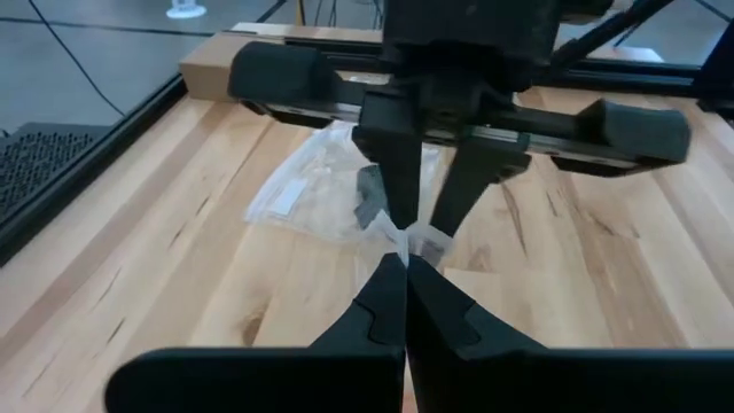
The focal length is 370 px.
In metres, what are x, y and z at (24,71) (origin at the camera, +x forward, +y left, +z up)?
(2.270, 2.130, 0.853)

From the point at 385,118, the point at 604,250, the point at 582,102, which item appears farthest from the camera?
the point at 582,102

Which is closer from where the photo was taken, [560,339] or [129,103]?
[560,339]

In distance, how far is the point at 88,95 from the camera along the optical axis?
207.2 centimetres

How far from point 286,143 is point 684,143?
0.369m

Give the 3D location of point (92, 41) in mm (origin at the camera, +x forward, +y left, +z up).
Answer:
(2622, 1983, 1201)

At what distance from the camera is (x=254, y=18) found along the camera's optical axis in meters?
2.993

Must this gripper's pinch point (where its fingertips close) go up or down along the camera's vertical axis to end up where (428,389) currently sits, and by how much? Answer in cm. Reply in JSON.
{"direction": "down", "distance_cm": 1.7}

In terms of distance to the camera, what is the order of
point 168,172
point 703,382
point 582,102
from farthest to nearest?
point 582,102, point 168,172, point 703,382

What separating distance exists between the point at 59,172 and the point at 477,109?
1.326ft

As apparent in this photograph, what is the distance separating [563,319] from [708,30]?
3.550m

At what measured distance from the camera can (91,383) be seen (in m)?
0.238

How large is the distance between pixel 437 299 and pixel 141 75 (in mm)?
2744

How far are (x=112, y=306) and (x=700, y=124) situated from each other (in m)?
0.675

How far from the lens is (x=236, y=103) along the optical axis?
49.8cm

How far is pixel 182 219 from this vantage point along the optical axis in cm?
34.3

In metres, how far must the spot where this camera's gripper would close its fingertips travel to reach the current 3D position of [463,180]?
0.063

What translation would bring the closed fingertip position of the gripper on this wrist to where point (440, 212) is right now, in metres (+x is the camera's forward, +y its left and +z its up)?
(0.051, -0.021, 0.018)

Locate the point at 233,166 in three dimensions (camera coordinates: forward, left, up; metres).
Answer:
(0.400, 0.148, 0.047)

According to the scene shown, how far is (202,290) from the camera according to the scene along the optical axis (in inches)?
11.39

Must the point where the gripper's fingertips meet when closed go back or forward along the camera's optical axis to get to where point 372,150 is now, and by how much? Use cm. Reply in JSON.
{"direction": "forward", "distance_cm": 4.9}

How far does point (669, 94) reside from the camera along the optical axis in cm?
52.5

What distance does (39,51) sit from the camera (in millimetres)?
2494

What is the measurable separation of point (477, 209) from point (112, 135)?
402 mm

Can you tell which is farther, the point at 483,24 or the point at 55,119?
the point at 55,119

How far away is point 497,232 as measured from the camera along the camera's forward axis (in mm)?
338

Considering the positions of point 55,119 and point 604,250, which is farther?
point 55,119
